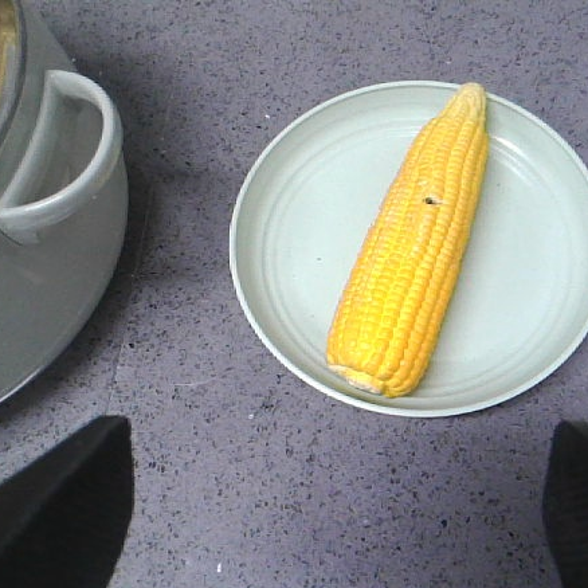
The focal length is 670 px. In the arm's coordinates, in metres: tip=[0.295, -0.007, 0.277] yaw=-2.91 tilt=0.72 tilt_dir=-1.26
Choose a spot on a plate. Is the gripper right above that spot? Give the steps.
Plate: pixel (526, 301)
Spot straight below the gripper: (371, 519)
Gap right in the picture ~ 0.081 m
Gap up in the picture ~ 0.108 m
Picture right, in the arm's axes = (cos(yaw), sin(yaw)) = (cos(-2.91), sin(-2.91)) = (-0.973, -0.230)
Picture up, in the arm's axes = (-sin(yaw), cos(yaw)) = (0.230, -0.973)
Move = gap right * picture right + gap up * picture up = 0.081 * (-0.973, -0.230) + 0.108 * (0.230, -0.973) = (-0.054, -0.124) m
New position = tip + move = (0.295, -0.007) + (-0.054, -0.124) = (0.241, -0.131) m
Distance to move = sqrt((-0.054)**2 + (-0.124)**2) = 0.135 m
Lined up (within 0.02 m)? 0.135 >= 0.02, so no
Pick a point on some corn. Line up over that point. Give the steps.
Corn: pixel (383, 334)
Spot straight below the gripper: (371, 519)
Gap right in the picture ~ 0.006 m
Gap up in the picture ~ 0.078 m
Picture right, in the arm's axes = (cos(yaw), sin(yaw)) = (cos(-2.91), sin(-2.91)) = (-0.973, -0.230)
Picture up, in the arm's axes = (-sin(yaw), cos(yaw)) = (0.230, -0.973)
Move = gap right * picture right + gap up * picture up = 0.006 * (-0.973, -0.230) + 0.078 * (0.230, -0.973) = (0.012, -0.077) m
New position = tip + move = (0.295, -0.007) + (0.012, -0.077) = (0.307, -0.084) m
Distance to move = sqrt(0.012**2 + (-0.077)**2) = 0.078 m
Lined up to begin with (within 0.02 m)? 0.078 >= 0.02, so no
